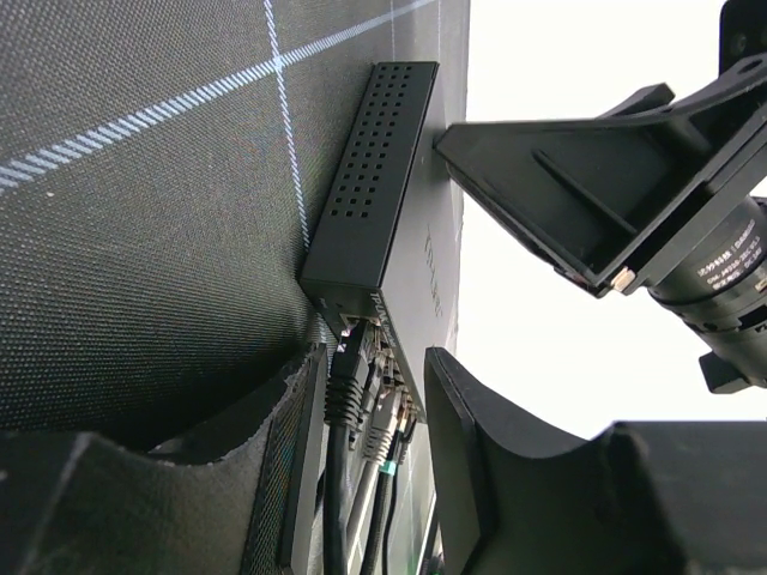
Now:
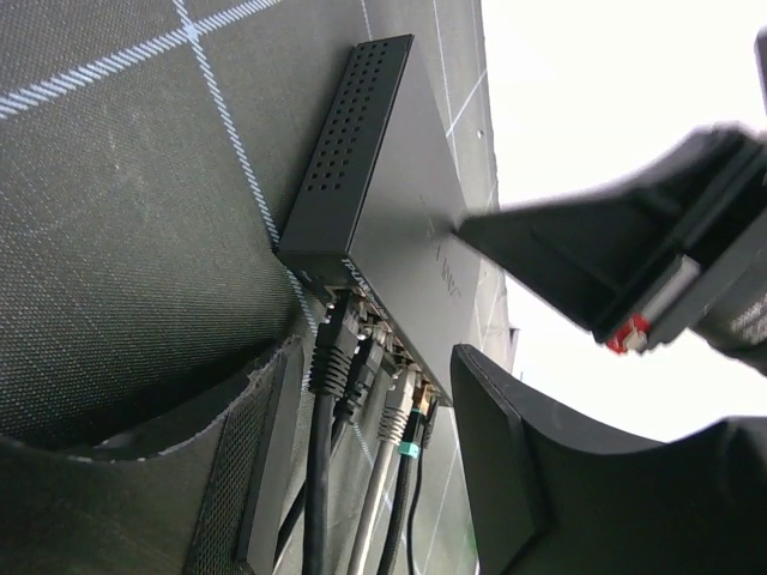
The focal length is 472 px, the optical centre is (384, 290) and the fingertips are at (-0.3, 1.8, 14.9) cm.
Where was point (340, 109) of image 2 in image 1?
[363, 131]
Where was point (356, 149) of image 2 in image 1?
[382, 177]
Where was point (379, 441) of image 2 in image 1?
[364, 462]
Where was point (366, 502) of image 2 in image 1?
[350, 524]
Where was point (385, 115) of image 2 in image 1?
[412, 146]
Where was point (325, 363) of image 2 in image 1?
[342, 394]
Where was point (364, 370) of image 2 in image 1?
[367, 396]
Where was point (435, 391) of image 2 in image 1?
[415, 409]
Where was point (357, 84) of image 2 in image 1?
[380, 106]
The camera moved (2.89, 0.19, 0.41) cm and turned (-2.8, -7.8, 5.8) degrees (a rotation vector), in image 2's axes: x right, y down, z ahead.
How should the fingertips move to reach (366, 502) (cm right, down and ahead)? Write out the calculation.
In image 1: (350, 524)
Lens distortion: small
Without the rotation = (350, 524) rotated by (2.8, 7.8, -5.8) degrees = (437, 495)
Parallax in x = 437 - 366 = 71 px
Pixels from centre = 437 - 384 = 53 px
Depth = (focal length * move right - pixels from centre * move ahead) / parallax = (472 * 2.89 - 53 * 0.41) / 71 = (1364.08 - 21.73) / 71 = 1342.35 / 71 = 18.9 cm
Right of the camera = (x - centre x) * depth / focal length = (366 - 384) * 18.9 / 472 = -0.7 cm
Down from the camera = (y - centre y) * depth / focal length = (502 - 290) * 18.9 / 472 = 8.5 cm
Offset = (right, down, depth) - fingertips = (-0.7, 8.5, 18.9) - (-0.3, 1.8, 14.9) = (-0.4, 6.7, 4.0) cm
Between the fingers? no
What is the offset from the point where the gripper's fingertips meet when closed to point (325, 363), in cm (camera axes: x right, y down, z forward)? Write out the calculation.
In image 1: (342, 394)
Lens distortion: small
Without the rotation = (342, 394) rotated by (2.8, 7.8, -5.8) degrees = (416, 370)
Parallax in x = 416 - 325 = 91 px
Pixels from centre = 416 - 384 = 32 px
Depth = (focal length * move right - pixels from centre * move ahead) / parallax = (472 * 2.89 - 32 * 0.41) / 91 = (1364.08 - 13.12) / 91 = 1350.96 / 91 = 14.8 cm
Right of the camera = (x - centre x) * depth / focal length = (325 - 384) * 14.8 / 472 = -1.9 cm
Down from the camera = (y - centre y) * depth / focal length = (363 - 290) * 14.8 / 472 = 2.3 cm
Offset = (right, down, depth) - fingertips = (-1.9, 2.3, 14.8) - (-0.3, 1.8, 14.9) = (-1.6, 0.5, -0.1) cm
Between the fingers? yes
